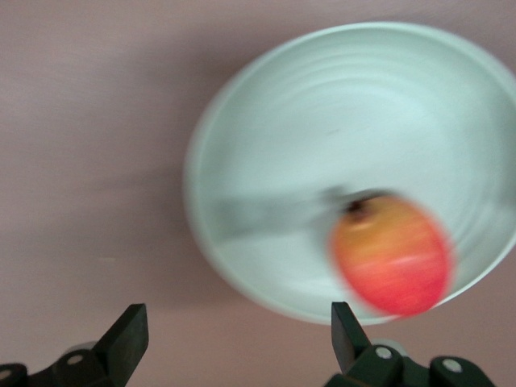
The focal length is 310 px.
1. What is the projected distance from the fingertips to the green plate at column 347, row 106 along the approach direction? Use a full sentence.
The remaining forward travel before the fingers are even with the green plate at column 347, row 106 is 5.2 cm.
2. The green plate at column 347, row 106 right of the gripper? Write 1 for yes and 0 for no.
1
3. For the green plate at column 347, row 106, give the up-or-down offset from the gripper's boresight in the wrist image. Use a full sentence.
In the eye-in-hand camera, the up/down gap between the gripper's aim and the green plate at column 347, row 106 is 11.2 cm up.
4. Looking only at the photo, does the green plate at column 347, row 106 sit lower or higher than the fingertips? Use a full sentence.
In the photo, the green plate at column 347, row 106 appears higher than the fingertips.
